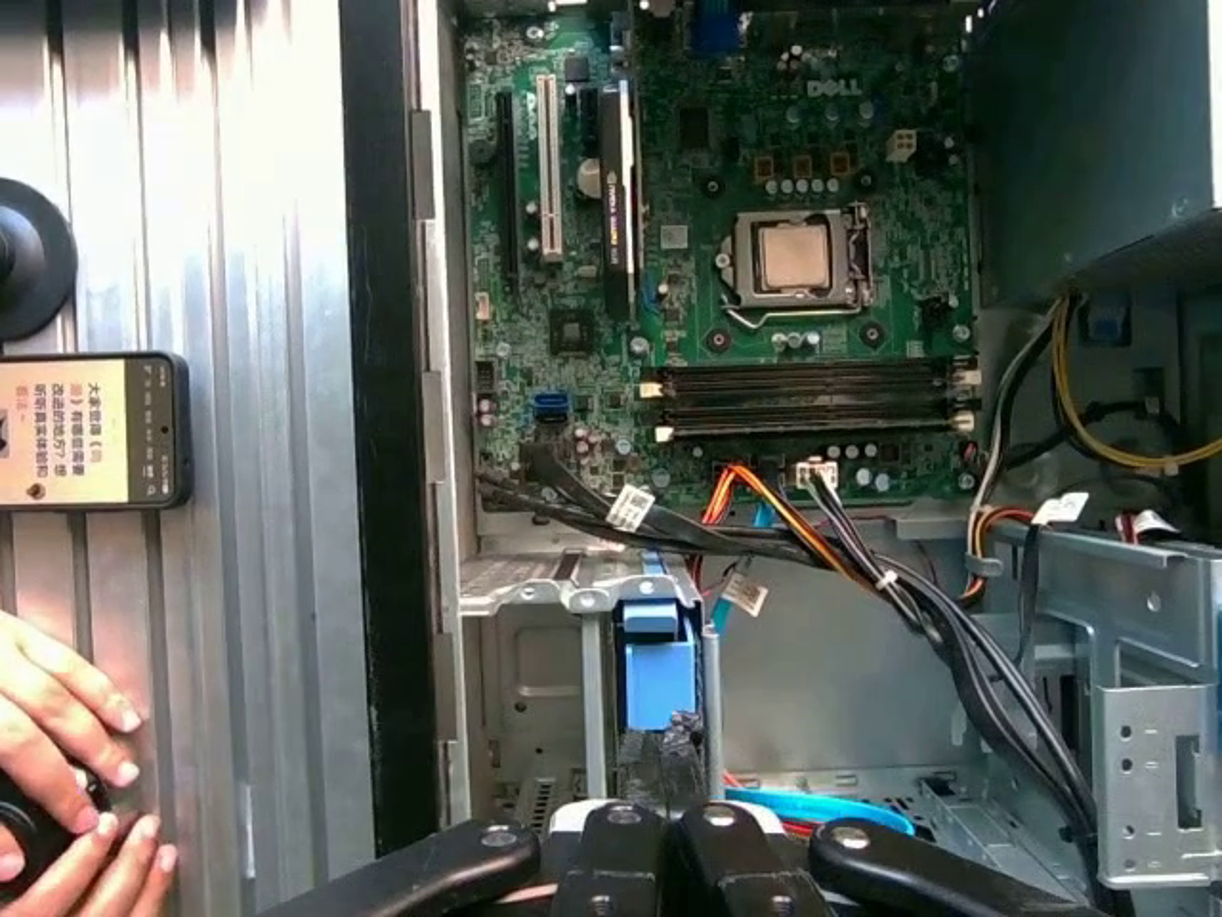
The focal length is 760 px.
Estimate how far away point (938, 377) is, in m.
0.360
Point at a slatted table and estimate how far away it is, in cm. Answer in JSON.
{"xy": [209, 384], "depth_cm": 38.8}
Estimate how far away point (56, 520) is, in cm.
39.1
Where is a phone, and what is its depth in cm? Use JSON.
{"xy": [86, 428], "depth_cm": 37.8}
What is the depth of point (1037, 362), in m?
0.372
